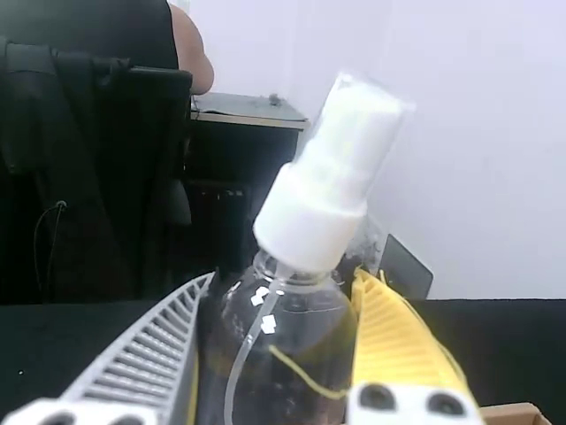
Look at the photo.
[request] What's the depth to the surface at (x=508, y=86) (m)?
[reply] 0.895 m
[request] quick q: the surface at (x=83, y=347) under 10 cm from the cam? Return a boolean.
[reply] false
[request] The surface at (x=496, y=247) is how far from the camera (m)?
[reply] 0.896 m
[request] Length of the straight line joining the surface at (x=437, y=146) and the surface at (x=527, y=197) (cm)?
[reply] 32.7 cm
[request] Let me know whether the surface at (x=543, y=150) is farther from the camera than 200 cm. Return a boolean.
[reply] false
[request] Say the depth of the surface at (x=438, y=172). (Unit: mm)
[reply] 1096 mm
